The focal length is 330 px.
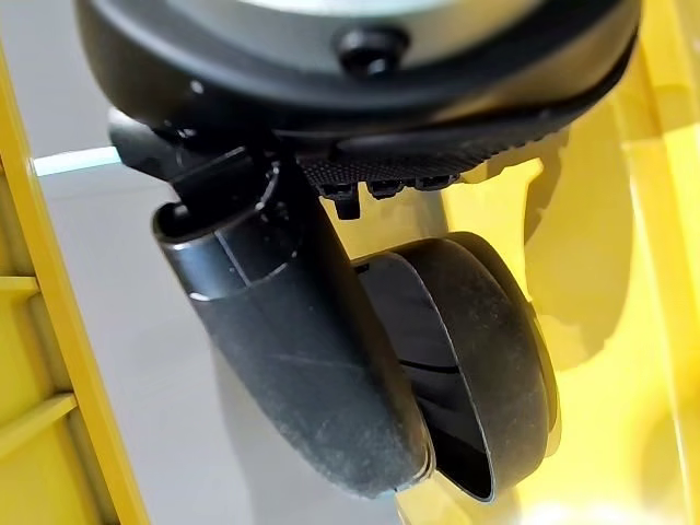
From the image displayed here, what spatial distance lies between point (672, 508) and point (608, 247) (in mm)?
91

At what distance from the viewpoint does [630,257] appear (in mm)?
101

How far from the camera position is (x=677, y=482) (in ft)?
0.34

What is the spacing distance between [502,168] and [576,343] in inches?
2.93

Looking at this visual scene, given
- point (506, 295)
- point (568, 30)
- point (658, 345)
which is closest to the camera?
point (568, 30)

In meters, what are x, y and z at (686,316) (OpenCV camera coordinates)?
(0.095, 0.012, 0.092)

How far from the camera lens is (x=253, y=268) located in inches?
2.06

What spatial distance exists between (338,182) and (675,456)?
13.6 cm

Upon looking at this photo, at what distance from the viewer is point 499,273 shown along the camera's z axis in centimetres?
14.2

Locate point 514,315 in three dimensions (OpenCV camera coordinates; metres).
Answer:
(0.068, 0.017, 0.136)

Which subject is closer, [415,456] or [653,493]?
[415,456]

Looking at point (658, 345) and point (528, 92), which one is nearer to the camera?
point (528, 92)

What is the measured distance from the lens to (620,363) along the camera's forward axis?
0.11 m

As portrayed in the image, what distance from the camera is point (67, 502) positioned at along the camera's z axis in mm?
372

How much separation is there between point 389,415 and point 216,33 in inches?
2.66

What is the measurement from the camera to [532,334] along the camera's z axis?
0.451 feet

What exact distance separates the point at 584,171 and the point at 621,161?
0.01 metres

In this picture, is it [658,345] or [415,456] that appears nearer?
[415,456]

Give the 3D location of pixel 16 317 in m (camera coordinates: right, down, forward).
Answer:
(-0.380, 0.050, 0.377)

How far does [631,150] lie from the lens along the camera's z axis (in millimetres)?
92

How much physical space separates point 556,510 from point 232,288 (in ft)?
0.66

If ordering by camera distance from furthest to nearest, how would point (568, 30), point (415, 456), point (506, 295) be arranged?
1. point (506, 295)
2. point (415, 456)
3. point (568, 30)

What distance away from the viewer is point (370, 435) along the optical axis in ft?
0.21
